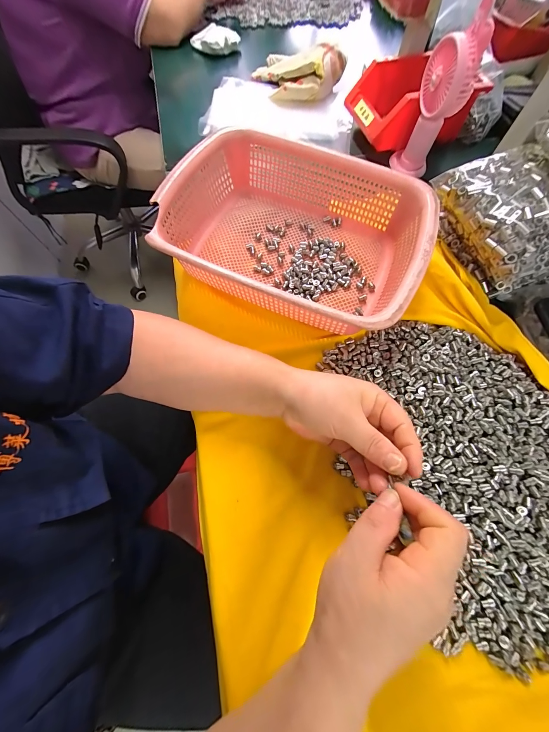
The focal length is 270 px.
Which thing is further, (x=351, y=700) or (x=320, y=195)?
(x=320, y=195)

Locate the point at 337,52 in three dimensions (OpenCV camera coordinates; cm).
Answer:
(11.0, -55.0, 47.9)

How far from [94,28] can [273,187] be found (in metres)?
0.664

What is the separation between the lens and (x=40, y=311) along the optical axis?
21.3 cm

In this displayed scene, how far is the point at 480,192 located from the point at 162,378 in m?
0.390

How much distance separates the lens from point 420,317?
13.32 inches

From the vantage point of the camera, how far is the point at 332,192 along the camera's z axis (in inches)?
14.45

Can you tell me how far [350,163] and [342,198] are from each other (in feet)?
0.135

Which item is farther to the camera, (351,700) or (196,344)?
(196,344)

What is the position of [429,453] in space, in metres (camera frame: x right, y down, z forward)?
(0.156, 0.088, 0.275)

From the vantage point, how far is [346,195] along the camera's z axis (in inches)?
14.24

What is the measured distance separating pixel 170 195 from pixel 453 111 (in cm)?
38.9

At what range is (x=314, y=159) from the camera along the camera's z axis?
13.60 inches

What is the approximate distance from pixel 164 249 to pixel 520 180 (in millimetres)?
390

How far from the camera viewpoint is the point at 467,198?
31.1 cm

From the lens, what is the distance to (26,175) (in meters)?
0.852

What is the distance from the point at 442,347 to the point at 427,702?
312 millimetres

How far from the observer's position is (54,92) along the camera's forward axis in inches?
27.73

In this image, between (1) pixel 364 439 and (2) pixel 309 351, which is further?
(2) pixel 309 351

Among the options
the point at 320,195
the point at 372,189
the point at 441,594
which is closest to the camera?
the point at 441,594

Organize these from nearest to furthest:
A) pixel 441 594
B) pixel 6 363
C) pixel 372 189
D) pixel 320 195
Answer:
pixel 441 594 → pixel 6 363 → pixel 372 189 → pixel 320 195

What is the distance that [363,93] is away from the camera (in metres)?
0.468

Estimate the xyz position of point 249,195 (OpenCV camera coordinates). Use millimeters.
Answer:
(-37, -251, 401)
